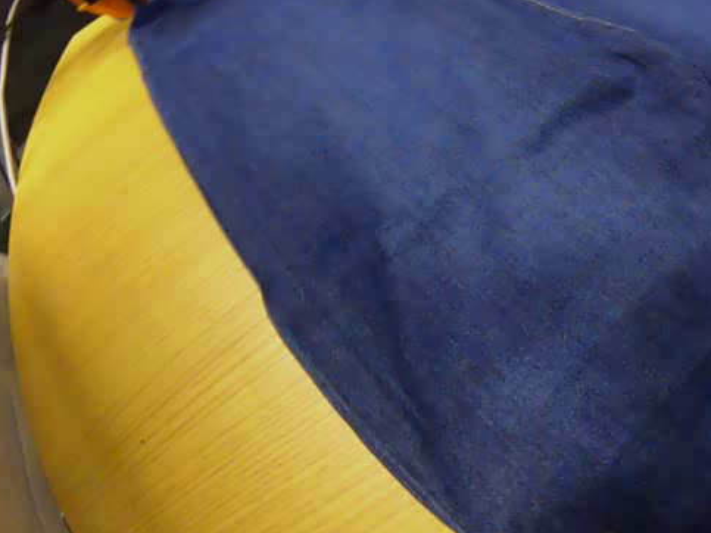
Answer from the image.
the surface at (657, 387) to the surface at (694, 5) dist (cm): 24.1
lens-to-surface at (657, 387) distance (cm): 11.7
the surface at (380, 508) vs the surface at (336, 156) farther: surface at (336, 156)
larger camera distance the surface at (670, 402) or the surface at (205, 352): surface at (205, 352)
